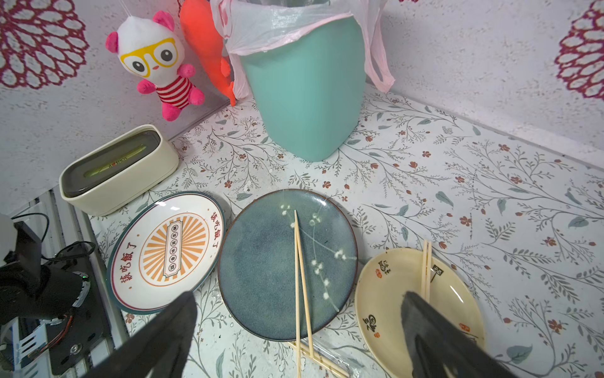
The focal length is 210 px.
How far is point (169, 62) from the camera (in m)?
0.45
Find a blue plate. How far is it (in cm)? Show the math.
Position in the image: (261, 261)
Edges: (223, 245), (352, 284)
Size in the image = √((352 - 223)² + (284 - 245)²) = 135 px
Real size ≈ 20.8 cm
Depth = focal length × real size / size in the image = 210 × 20.8 / 135 = 32.4 cm
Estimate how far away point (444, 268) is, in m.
0.30
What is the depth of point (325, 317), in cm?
27.5
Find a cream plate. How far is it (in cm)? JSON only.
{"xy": [392, 294], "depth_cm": 29.9}
